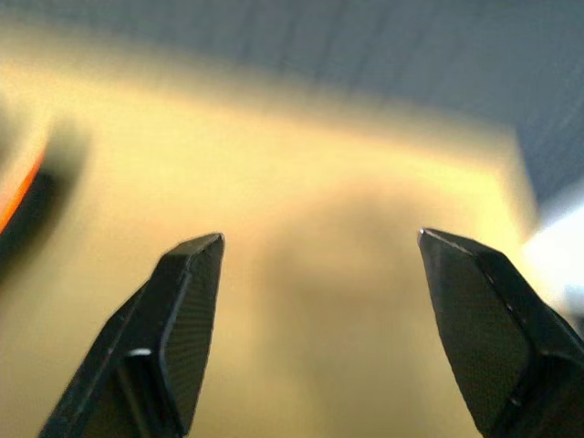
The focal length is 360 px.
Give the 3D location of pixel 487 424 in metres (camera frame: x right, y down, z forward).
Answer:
(0.040, 0.040, 0.068)

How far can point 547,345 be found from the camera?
0.192ft

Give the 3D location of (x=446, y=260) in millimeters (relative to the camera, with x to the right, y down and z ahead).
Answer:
(40, 10, 87)

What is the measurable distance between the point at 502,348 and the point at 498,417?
0.01 meters

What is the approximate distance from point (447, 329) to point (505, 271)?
0.02 m

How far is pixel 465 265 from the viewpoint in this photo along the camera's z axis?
0.255 ft

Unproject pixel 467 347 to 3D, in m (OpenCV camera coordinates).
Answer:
(0.039, 0.028, 0.075)

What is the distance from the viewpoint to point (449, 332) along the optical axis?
3.29 inches

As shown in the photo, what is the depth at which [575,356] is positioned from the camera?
5.7 centimetres

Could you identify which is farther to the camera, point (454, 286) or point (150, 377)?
point (454, 286)

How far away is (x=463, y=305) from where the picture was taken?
7.8 centimetres

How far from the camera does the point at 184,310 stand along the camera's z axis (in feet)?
0.22

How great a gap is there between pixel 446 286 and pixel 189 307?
6.0 centimetres

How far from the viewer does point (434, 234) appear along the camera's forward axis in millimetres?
96

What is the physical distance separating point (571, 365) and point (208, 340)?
0.227ft

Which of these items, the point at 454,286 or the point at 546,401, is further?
the point at 454,286

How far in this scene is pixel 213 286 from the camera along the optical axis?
0.09m

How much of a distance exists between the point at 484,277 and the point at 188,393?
2.48 inches

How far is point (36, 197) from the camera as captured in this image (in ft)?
0.57
